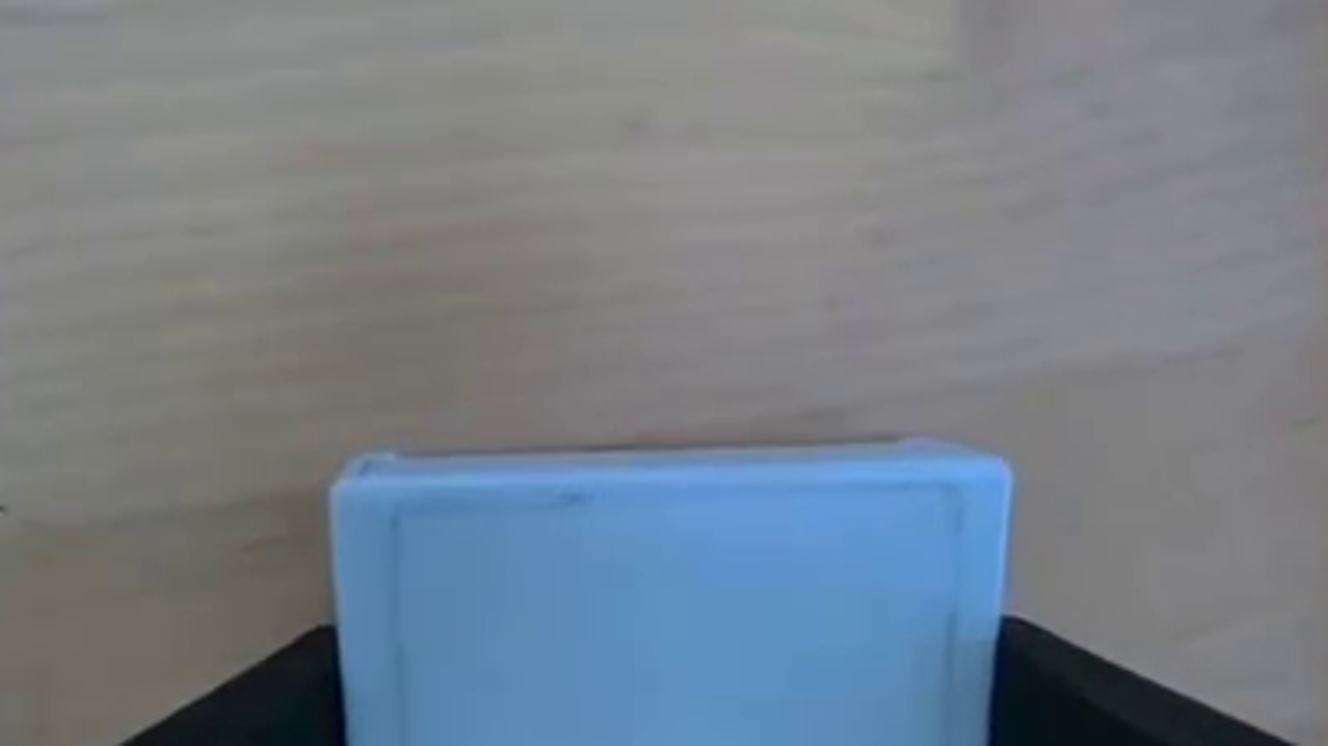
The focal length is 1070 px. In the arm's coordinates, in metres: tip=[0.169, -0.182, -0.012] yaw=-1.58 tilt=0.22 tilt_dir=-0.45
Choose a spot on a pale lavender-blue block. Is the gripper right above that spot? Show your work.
Pale lavender-blue block: pixel (662, 635)
Where the gripper would land: (678, 671)
Error right in the image ≈ -0.003 m
Error up in the image ≈ 0.007 m
Image right, in the arm's axes = (cos(yaw), sin(yaw)) = (cos(-1.58), sin(-1.58)) = (-0.009, -1.000)
Image up, in the arm's axes = (-sin(yaw), cos(yaw)) = (1.000, -0.009)
Move = error right * image right + error up * image up = -0.003 * (-0.009, -1.000) + 0.007 * (1.000, -0.009) = (0.007, 0.003) m
Goal = tip + move = (0.169, -0.182) + (0.007, 0.003) = (0.176, -0.179) m
Length of the move = sqrt(0.007^2 + 0.003^2) = 0.008 m
Lined up (within 0.02 m)? 0.008 < 0.02, so yes
